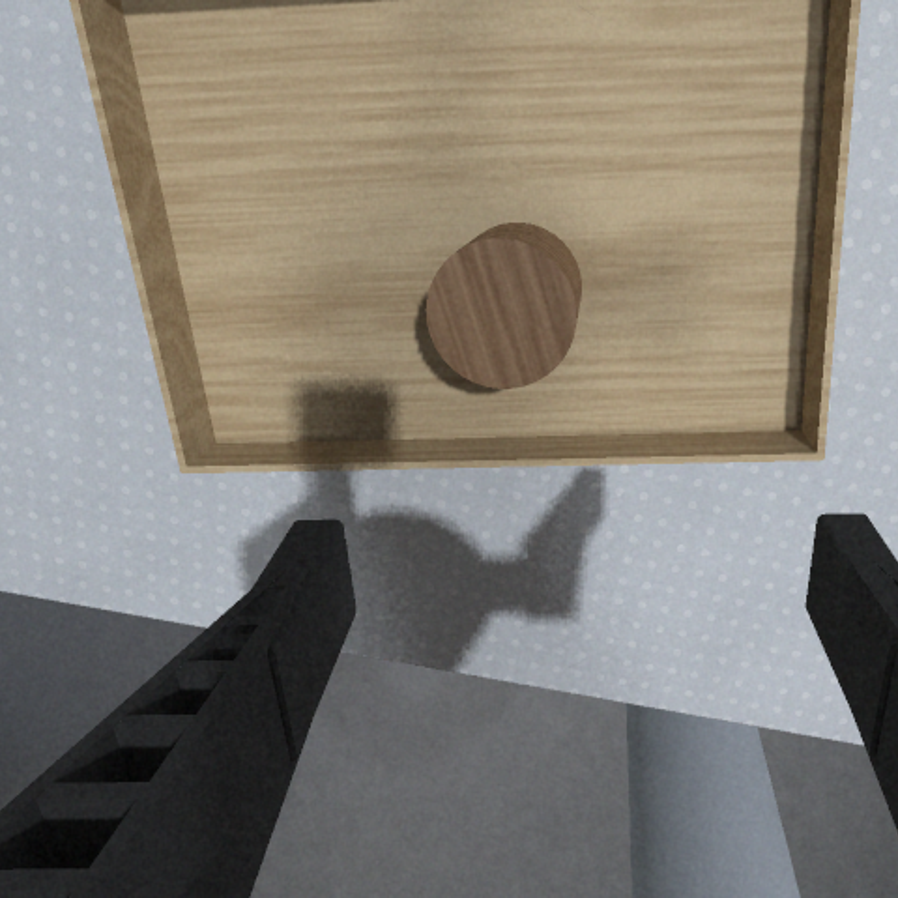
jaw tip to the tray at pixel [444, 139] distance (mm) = 182
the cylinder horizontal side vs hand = left
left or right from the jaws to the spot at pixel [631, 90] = right
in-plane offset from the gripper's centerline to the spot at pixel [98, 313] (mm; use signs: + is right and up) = (-181, +1)
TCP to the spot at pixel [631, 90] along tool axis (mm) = 163
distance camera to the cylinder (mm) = 239
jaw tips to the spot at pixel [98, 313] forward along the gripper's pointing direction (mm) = 170
